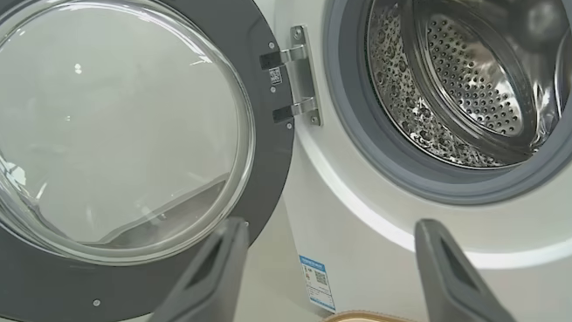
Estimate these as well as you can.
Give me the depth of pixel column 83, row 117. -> 46.5 cm
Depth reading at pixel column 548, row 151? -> 42.9 cm
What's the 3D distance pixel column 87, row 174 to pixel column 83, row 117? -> 6.0 cm
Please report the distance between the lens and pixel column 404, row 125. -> 57.3 cm
